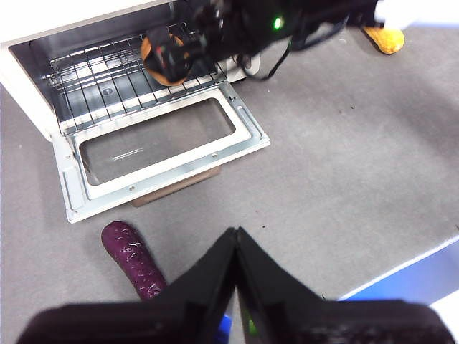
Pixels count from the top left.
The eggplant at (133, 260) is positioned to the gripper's left.
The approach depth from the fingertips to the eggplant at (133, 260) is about 23.2 centimeters.
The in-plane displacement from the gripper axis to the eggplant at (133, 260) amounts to 12.6 centimeters left and 17.0 centimeters down.
